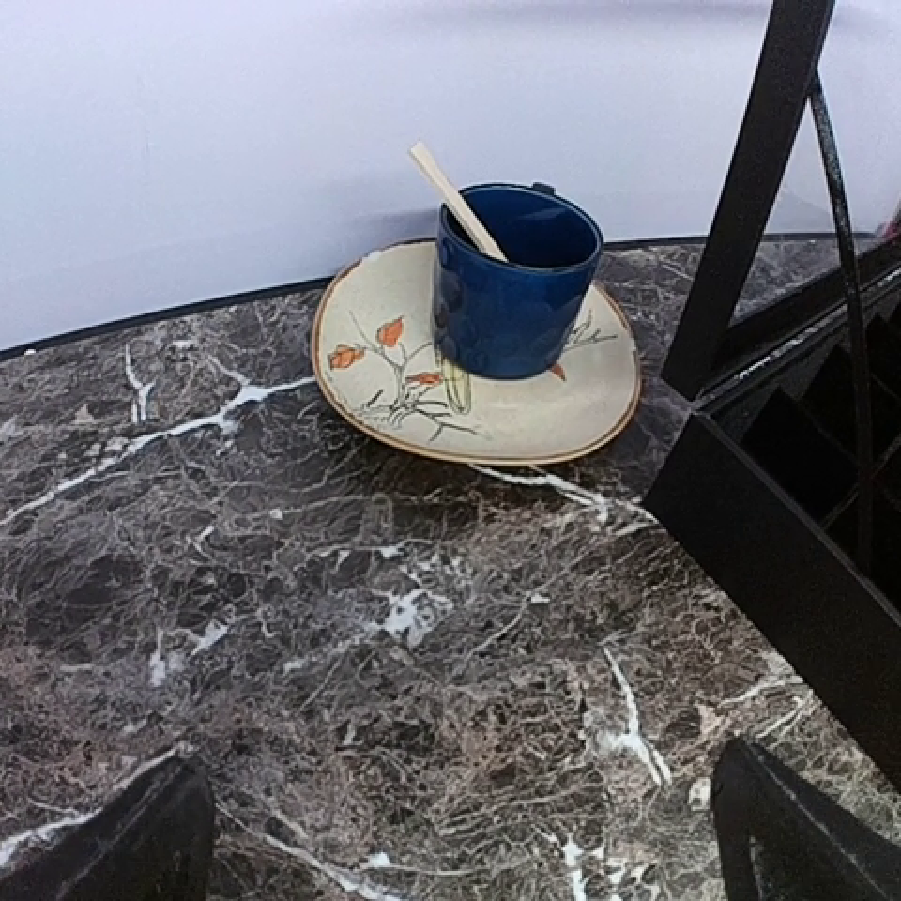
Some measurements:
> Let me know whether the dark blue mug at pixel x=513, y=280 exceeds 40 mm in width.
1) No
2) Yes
2
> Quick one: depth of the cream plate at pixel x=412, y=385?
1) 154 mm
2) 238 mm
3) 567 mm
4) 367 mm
4
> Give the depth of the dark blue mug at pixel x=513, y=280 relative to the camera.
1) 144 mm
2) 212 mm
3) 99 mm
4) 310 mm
4
